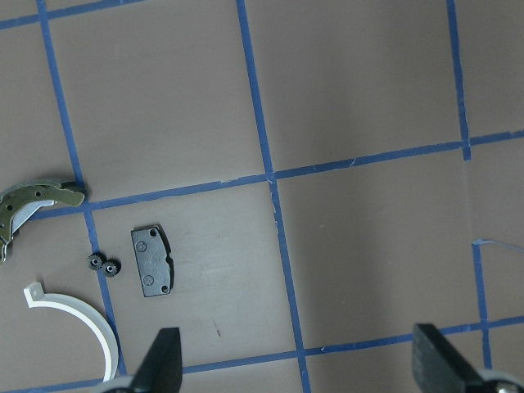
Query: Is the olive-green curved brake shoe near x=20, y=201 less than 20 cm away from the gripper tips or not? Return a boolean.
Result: false
